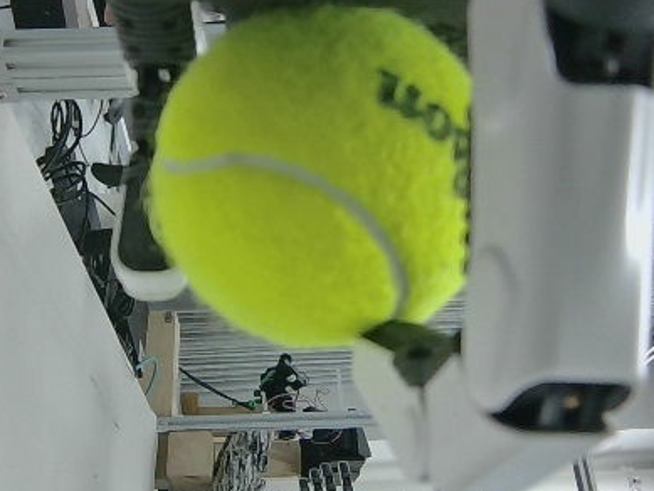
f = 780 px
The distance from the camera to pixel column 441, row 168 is 11.3 cm.
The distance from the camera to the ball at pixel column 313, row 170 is 10.9 cm.
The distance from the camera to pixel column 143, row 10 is 14.4 cm.
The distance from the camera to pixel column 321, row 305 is 11.6 cm.
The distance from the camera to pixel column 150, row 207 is 15.3 cm.
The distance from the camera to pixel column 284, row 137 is 10.9 cm.
